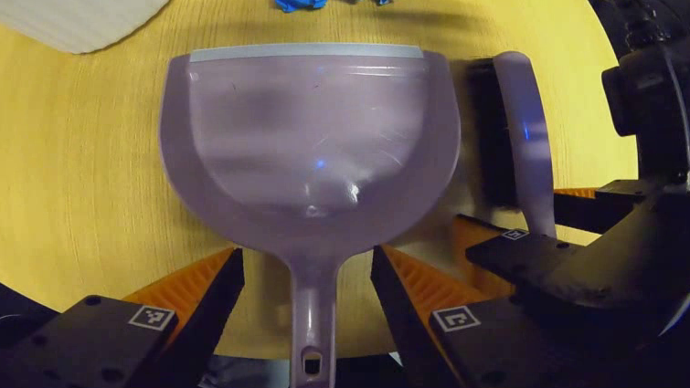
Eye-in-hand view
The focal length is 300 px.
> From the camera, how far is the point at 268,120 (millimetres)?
It's roughly 195 millimetres from the lens.
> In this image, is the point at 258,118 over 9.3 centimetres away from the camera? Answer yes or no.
yes
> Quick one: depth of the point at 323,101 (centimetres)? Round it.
It's about 20 centimetres away.
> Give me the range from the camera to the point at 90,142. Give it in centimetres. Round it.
Maybe 18 centimetres.
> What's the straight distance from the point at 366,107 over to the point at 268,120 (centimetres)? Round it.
Just about 7 centimetres.
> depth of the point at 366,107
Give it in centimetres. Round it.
Close to 20 centimetres.
